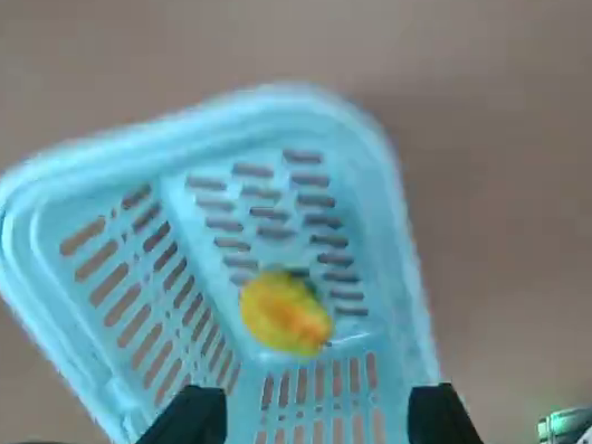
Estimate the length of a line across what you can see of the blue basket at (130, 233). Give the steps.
Actual size: about 23.1 cm
Opposite edges: (49, 357), (419, 277)
Size in the image = sqrt((419 - 49)^2 + (357 - 277)^2) = 379 px
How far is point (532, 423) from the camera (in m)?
0.561
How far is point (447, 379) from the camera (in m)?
0.522
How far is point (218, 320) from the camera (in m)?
0.446
